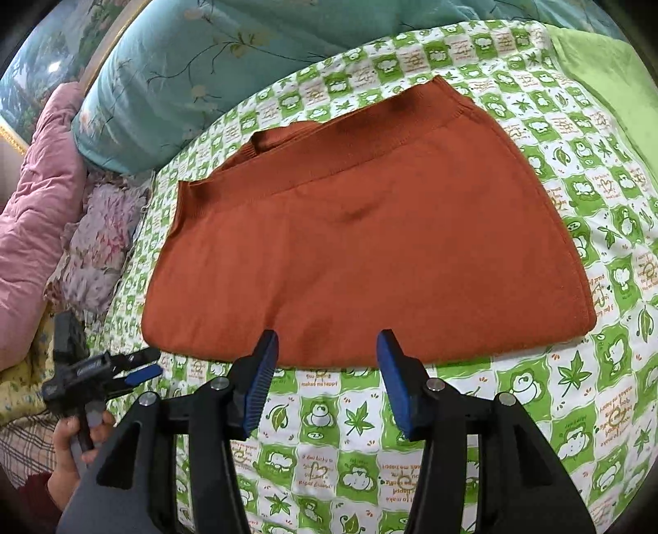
in the picture how much farther away the surface at (154, 279) is than the green-and-white checked bedspread located at (357, 438)
In m, please.
Approximately 0.153 meters.
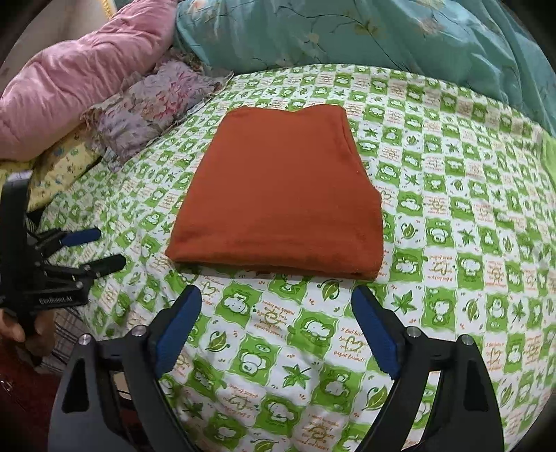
in the picture how much farther away the floral pillow located at (156, 101) is than the rust-orange cloth located at (281, 194)
In m, please.
Approximately 0.210 meters.
